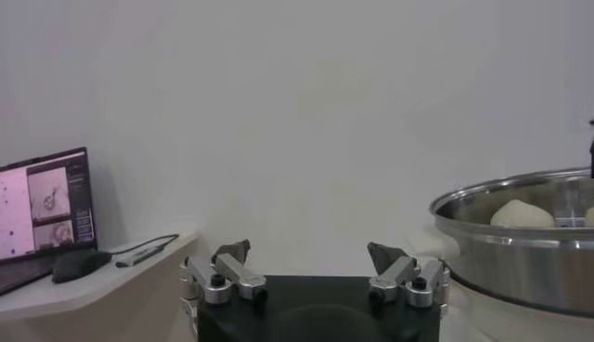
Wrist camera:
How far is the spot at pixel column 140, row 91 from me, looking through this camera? 748 millimeters
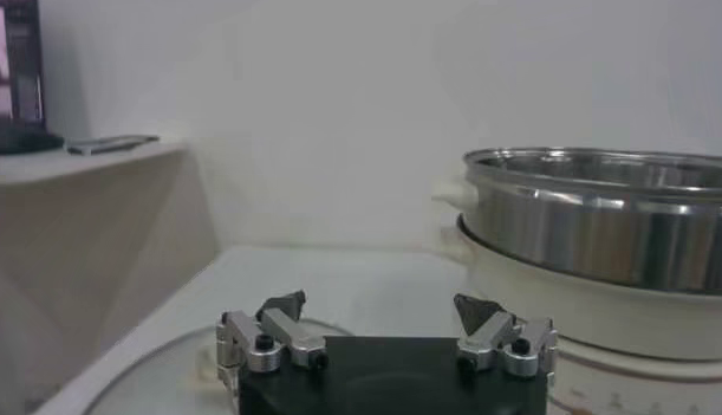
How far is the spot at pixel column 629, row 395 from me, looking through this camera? 295 millimeters
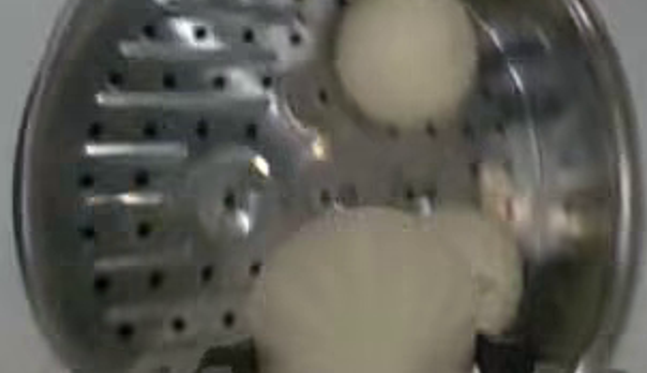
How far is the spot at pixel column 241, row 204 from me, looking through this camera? 348 millimeters
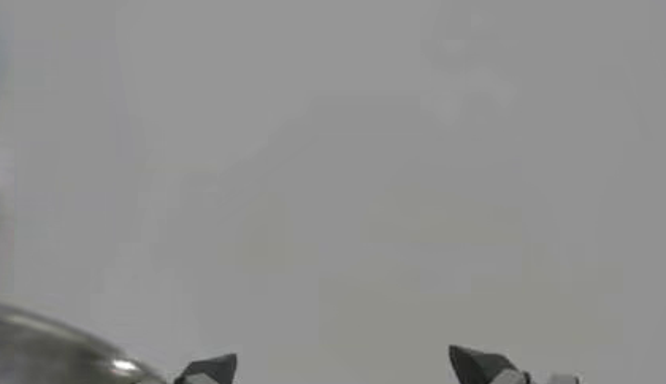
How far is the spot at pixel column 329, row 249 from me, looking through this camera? 612 millimeters
